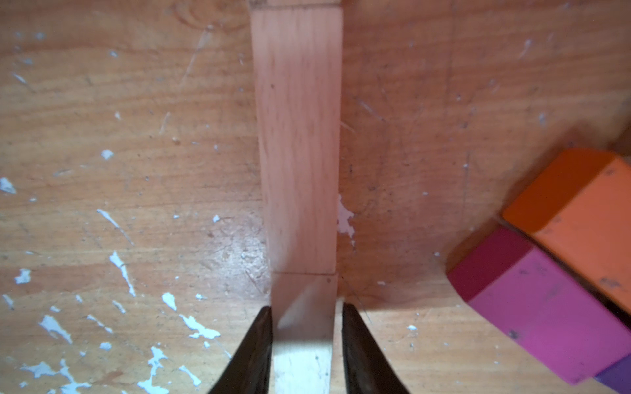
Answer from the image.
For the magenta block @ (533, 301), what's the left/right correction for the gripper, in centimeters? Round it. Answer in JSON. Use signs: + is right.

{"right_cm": 8}

